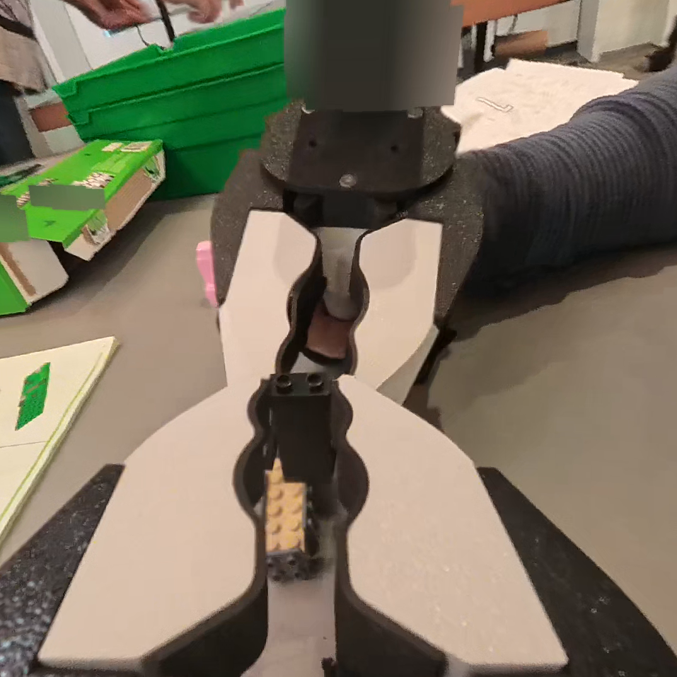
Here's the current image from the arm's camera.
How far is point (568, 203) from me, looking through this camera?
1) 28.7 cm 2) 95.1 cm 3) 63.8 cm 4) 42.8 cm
1
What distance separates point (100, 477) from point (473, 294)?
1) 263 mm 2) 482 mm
1
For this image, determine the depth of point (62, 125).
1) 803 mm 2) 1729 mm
1
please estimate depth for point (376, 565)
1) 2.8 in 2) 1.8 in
1
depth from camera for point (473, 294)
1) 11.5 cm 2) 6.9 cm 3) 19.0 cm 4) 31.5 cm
4
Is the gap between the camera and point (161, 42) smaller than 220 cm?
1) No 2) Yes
1
